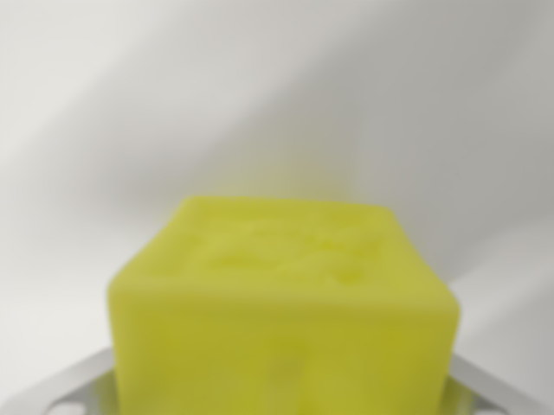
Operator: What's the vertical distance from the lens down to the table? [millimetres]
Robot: 131 mm
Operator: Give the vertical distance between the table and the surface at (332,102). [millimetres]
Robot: 0 mm
